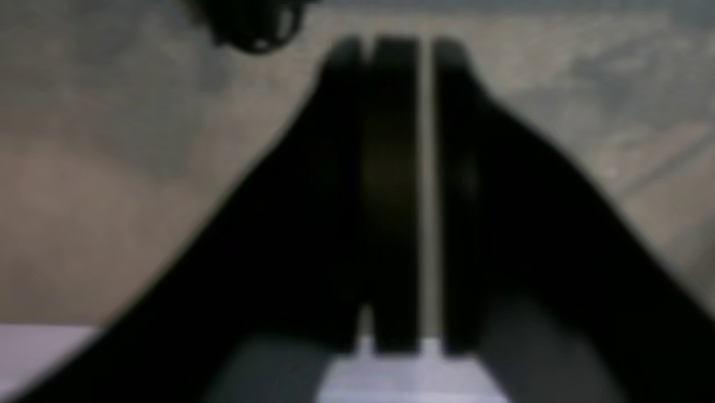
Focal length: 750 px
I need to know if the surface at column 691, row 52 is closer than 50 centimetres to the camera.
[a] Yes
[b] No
b
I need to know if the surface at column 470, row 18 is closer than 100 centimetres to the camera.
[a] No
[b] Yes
b
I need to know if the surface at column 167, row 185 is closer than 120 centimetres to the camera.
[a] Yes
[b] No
a
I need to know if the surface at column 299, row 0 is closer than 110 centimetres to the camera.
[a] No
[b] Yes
b
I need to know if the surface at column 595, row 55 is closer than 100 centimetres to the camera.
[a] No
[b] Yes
b
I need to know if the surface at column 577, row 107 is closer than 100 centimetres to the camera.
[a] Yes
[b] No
a
